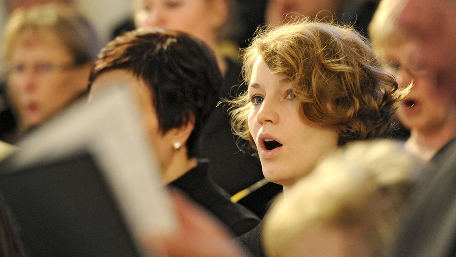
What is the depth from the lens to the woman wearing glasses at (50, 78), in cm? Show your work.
Edges: (22, 8), (21, 134)
Real span across the line of sight ≈ 20.3 cm
Span in pixels = √((22 - 21)² + (134 - 8)²) = 126 px
Focal length ≈ 2700 px
Depth = focal length · real span / span in pixels = 2700 · 20.3 / 126 = 435.0 cm
